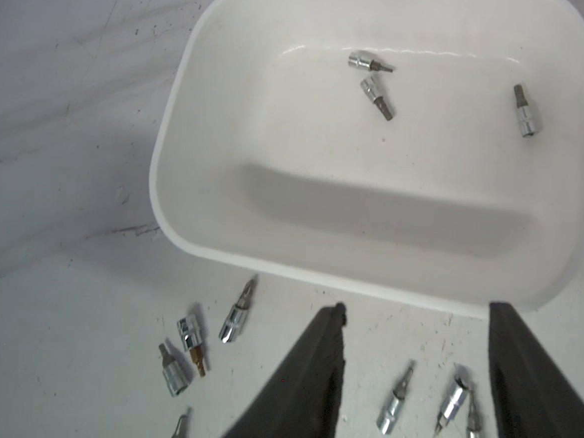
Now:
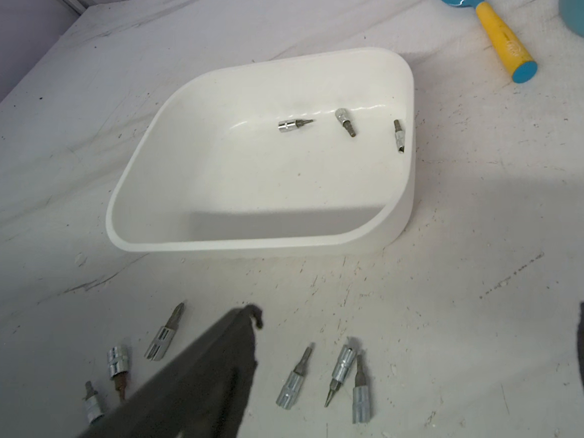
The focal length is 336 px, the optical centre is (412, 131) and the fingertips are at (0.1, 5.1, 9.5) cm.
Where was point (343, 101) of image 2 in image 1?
[447, 42]
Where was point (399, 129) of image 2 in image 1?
[524, 103]
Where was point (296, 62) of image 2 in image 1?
out of view
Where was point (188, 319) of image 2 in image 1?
[259, 298]
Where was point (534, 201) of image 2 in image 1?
out of view
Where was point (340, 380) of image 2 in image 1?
[448, 416]
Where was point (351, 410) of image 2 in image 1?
out of view
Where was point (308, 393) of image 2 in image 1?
[409, 415]
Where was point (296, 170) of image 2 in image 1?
[378, 132]
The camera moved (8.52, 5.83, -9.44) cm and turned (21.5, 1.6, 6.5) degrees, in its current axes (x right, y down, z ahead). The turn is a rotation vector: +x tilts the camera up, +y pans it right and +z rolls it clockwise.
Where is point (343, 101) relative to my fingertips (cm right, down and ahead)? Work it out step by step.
Same point in image 1: (447, 42)
Lens distortion: small
Without the rotation = (447, 42) rotated by (-21.5, -1.6, -6.5) degrees = (434, 167)
Shift in x = 434 - 343 = 91 px
Pixels from centre = 434 - 412 = 22 px
Depth = (focal length * move right - pixels from centre * move ahead) / shift = (336 * 8.52 - 22 * (-9.44)) / 91 = (2862.72 - (-207.68)) / 91 = 3070.4 / 91 = 33.7 cm
Right of the camera: about -6.9 cm
Down from the camera: about -2.8 cm
Offset = (right, down, depth) - fingertips = (-6.9, -2.8, 33.7) - (0.1, 5.1, 9.5) = (-7.0, -7.9, 24.2) cm
If I closed now, would that point be between the fingertips? no
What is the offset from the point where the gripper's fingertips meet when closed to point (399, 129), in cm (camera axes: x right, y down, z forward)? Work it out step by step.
Same point in image 1: (524, 103)
Lens distortion: small
Without the rotation = (524, 103) rotated by (-21.5, -1.6, -6.5) degrees = (520, 219)
Shift in x = 520 - 399 = 121 px
Pixels from centre = 520 - 412 = 108 px
Depth = (focal length * move right - pixels from centre * move ahead) / shift = (336 * 8.52 - 108 * (-9.44)) / 121 = (2862.72 - (-1019.52)) / 121 = 3882.24 / 121 = 32.1 cm
Right of the camera = (x - centre x) * depth / focal length = (399 - 412) * 32.1 / 336 = -1.2 cm
Down from the camera = (y - centre y) * depth / focal length = (129 - 131) * 32.1 / 336 = -0.2 cm
Offset = (right, down, depth) - fingertips = (-1.2, -0.2, 32.1) - (0.1, 5.1, 9.5) = (-1.3, -5.3, 22.6) cm
If I closed now, would that point be between the fingertips? no
